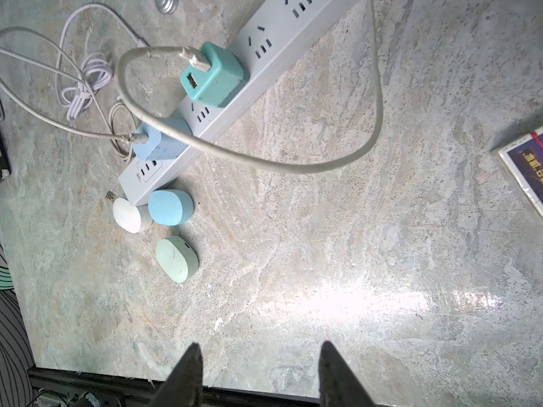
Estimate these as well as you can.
Looking at the wrist camera feed, what's the up/down separation between the teal charger @ (209, 87) and the gripper's pointing line (centimetres)? Roughly is fine.
In the gripper's frame, the teal charger @ (209, 87) sits relative to its pointing line, up or down, at 7 centimeters up.
Which way is the teal charger @ (209, 87) from the gripper, left or right?
To center on the teal charger @ (209, 87), the arm must translate left.
fingertips to the teal charger @ (209, 87), forward component along the approach axis only (centimetres)? Roughly is fine.
For the fingertips to be even with the teal charger @ (209, 87), the arm must advance 18 centimeters.
